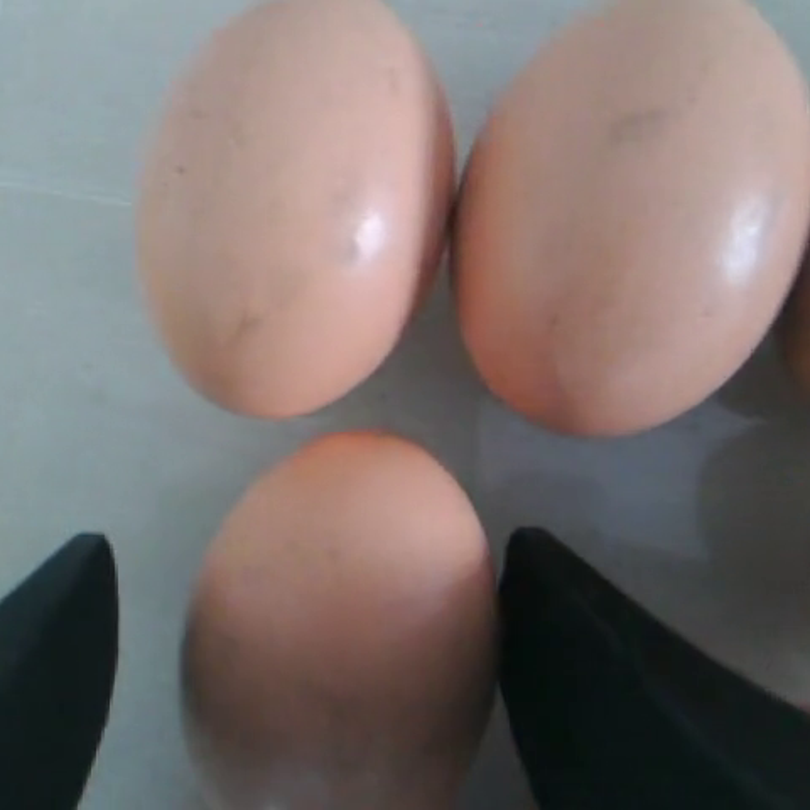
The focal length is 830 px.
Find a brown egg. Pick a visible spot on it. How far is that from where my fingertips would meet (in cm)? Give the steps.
Where the fingertips would meet: pixel (314, 590), depth ≈ 12.0 cm
Brown egg: pixel (341, 642), depth ≈ 9.5 cm
Ahead = object depth - fingertip depth = 9.5 - 12.0 = -2.5 cm
Right of the fingertips ≈ 0.3 cm
Down from the fingertips ≈ -0.1 cm
Distance = √(ahead² + right² + down²) = √((-2.5)² + 0.3² + (-0.1)²) = 2.5 cm
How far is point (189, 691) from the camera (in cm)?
10.6
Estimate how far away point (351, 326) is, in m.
0.101
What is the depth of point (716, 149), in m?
0.088
